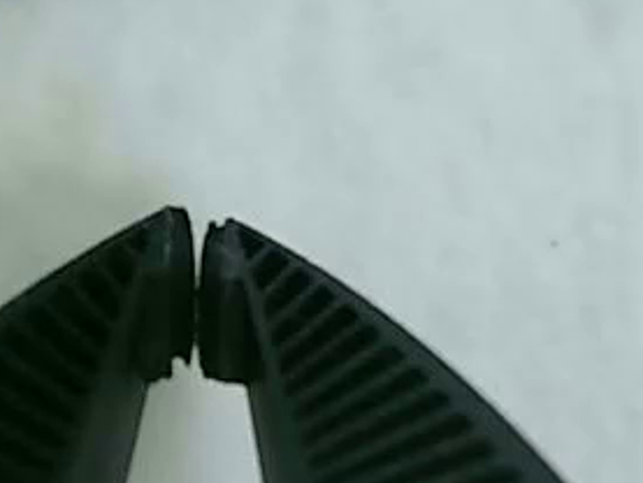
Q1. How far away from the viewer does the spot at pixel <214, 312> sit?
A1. Depth: 0.124 meters.

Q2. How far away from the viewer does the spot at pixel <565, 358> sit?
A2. Depth: 0.159 meters.

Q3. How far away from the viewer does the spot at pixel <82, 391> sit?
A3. Depth: 0.103 meters.

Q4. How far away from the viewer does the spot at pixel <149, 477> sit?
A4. Depth: 0.150 meters.

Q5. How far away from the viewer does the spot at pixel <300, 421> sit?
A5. Depth: 0.100 meters.

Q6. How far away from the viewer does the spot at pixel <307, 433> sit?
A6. Depth: 0.099 meters.

